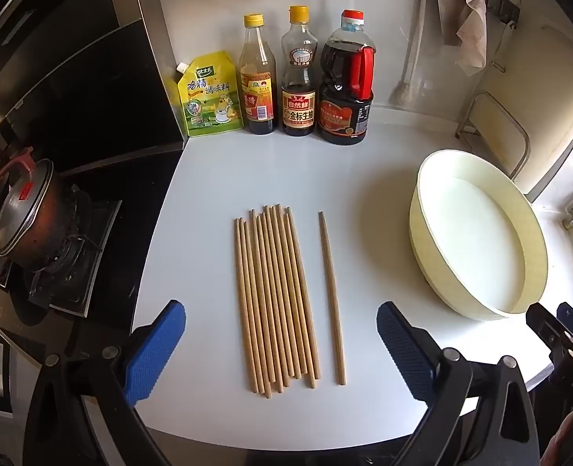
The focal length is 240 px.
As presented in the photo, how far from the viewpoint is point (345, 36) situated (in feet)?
0.914

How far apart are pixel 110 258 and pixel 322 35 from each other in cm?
52.8

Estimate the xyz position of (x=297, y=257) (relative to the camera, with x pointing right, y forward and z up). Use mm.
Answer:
(14, 315, -33)

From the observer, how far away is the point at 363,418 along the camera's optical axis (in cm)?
20.6

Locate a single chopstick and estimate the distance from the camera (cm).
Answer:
[331,298], 28.7 cm

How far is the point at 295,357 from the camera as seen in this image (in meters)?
0.249

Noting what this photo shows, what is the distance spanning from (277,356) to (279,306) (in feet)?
0.200

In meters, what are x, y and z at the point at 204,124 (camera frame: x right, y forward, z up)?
(-0.173, 0.452, 0.231)

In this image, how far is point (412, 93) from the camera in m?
0.410

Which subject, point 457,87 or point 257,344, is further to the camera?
point 457,87

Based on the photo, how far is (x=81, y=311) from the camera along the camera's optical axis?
26.7 centimetres

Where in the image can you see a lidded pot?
(24, 208)

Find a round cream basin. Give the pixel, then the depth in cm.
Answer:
[434, 259], 24.5 cm

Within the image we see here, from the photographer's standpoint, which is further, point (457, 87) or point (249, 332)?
point (457, 87)

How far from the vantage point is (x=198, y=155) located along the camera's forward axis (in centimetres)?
43.7

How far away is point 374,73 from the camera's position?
0.394m

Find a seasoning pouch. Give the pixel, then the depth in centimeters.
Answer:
(209, 95), 41.6 centimeters

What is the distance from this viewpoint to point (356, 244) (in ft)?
1.071

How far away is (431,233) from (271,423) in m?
0.283

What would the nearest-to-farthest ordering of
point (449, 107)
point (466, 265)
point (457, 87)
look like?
point (466, 265)
point (457, 87)
point (449, 107)

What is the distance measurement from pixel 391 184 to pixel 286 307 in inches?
10.83
